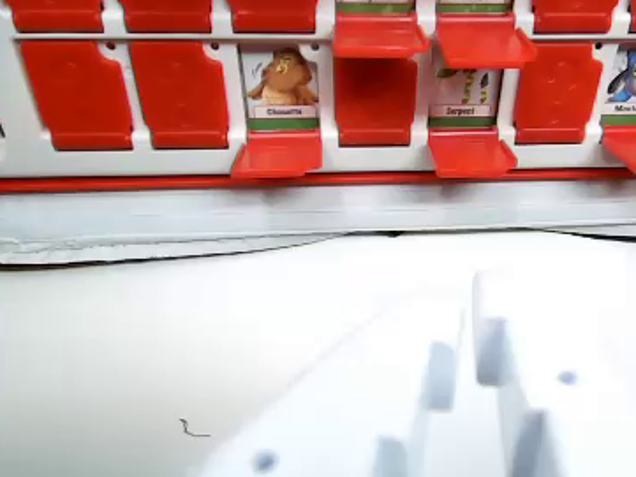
**What's the length of the vector from the spot at pixel (x=428, y=125) to the bare white desk at (x=101, y=358)? Measure in centimetres. A rough figure will do.**
15 cm.

**Given the spot at pixel (x=214, y=95) and the bare white desk at (x=101, y=358), return the one farther from the camera.**
The bare white desk at (x=101, y=358).

**Give me the depth of the spot at pixel (x=85, y=71). Measure in centimetres. A rough figure will do.**
21 cm.

**What's the camera depth reading for the spot at pixel (x=129, y=388)? Measure in centimetres. A rough figure will do.**
24 cm.

**Quick check: how far is the spot at pixel (x=214, y=95) from the spot at pixel (x=85, y=71)? Measure in centimetres. A rough figure will do.**
4 cm.

**If I'm looking through this camera, how far away is the spot at pixel (x=529, y=14)? Measure in centimetres. A rough figure will do.**
19 cm.

**Along the viewing direction, how far away is the spot at pixel (x=428, y=125)? Measure in centimetres. A rough figure will do.**
22 cm.

